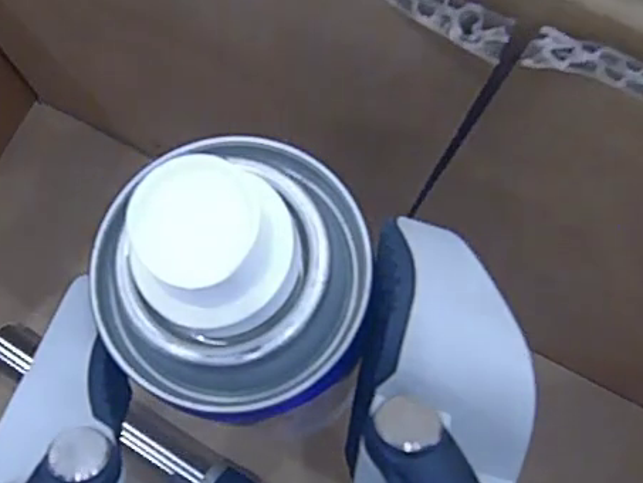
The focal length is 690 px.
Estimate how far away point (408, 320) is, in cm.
9.8
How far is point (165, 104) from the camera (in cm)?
19.4
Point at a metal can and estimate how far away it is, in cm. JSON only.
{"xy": [232, 264], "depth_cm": 8.9}
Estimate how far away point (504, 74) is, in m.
0.105
